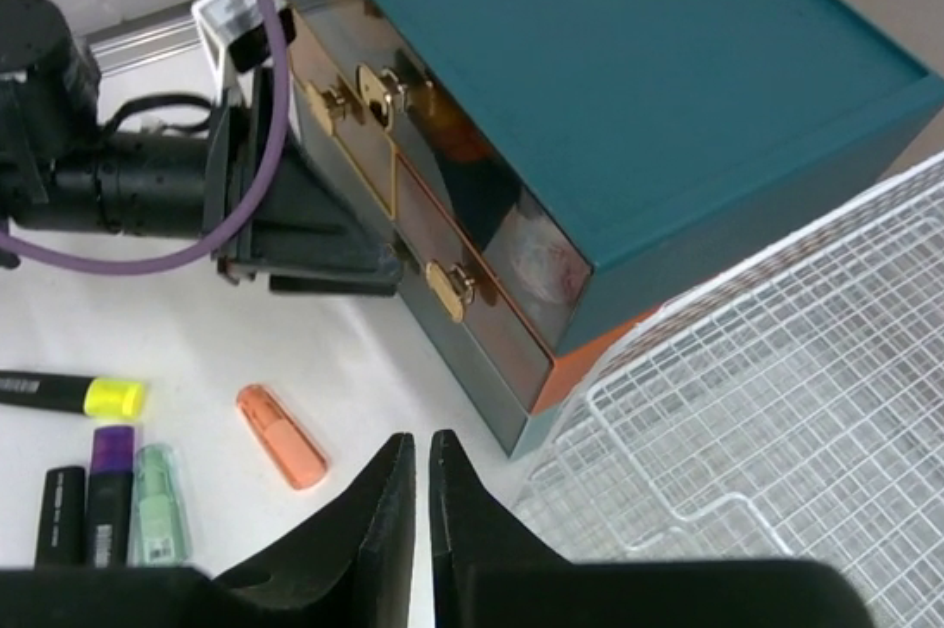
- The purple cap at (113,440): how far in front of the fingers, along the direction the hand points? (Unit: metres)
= 0.164
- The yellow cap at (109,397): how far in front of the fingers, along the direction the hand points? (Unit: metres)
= 0.194
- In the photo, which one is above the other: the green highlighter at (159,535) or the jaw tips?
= the jaw tips
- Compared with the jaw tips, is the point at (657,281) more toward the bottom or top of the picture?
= top
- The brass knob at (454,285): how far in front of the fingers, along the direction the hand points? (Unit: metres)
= 0.198
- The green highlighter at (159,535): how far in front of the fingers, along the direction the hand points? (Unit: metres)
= 0.106
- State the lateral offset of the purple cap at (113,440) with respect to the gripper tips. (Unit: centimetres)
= left: 21.4
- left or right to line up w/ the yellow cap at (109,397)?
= left
